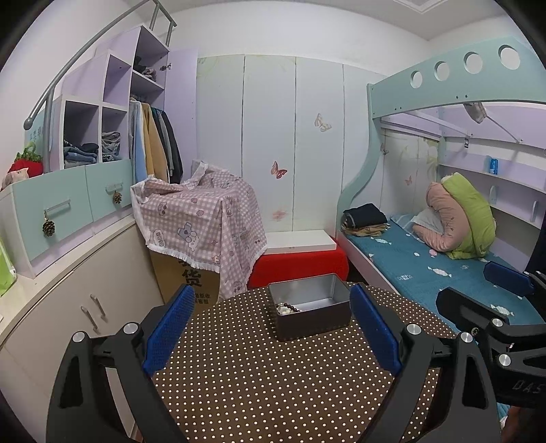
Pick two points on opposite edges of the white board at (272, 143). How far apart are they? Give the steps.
Real size ≈ 39.3 cm
Endpoints: (242, 143), (294, 144)
Size in pixels = √((294 − 242)² + (144 − 143)²) = 52 px
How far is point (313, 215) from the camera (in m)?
1.74
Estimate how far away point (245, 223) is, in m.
1.21
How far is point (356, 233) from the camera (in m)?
1.50
